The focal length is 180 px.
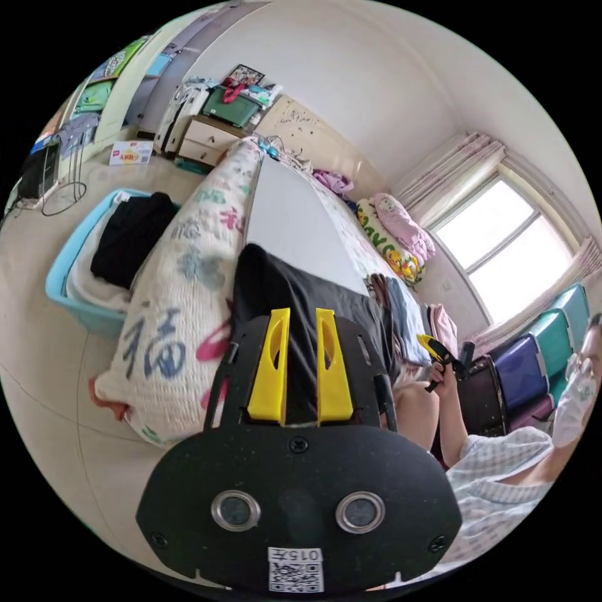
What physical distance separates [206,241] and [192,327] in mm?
204

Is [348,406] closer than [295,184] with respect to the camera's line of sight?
Yes

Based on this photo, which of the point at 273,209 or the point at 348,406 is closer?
the point at 348,406

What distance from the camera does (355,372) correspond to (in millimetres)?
76

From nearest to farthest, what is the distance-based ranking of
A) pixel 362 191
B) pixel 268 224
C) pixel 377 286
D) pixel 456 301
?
pixel 268 224
pixel 377 286
pixel 456 301
pixel 362 191

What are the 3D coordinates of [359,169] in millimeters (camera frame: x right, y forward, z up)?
(813, 2022, 2003)

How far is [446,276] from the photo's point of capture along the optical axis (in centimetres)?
163.0

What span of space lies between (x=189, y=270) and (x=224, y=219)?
0.212m

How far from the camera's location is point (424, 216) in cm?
179.8

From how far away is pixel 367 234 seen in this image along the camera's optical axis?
5.532 ft

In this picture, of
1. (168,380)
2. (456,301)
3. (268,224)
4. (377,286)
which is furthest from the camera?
(456,301)

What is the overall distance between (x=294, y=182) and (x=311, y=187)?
0.977 feet

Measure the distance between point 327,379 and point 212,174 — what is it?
2.829ft

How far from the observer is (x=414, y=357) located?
0.630m

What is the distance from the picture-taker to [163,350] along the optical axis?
18.1cm

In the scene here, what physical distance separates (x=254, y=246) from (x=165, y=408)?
0.306m

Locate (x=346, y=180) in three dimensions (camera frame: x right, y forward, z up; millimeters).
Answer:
(574, 1971, 1700)

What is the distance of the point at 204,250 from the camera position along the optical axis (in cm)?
30.8

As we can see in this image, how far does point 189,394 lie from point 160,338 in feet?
0.269

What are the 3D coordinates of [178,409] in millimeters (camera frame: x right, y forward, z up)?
(-160, 167, -131)

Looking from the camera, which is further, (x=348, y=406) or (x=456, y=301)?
(x=456, y=301)

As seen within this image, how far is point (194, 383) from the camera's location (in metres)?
0.186

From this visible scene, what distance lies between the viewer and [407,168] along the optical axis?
6.599 ft
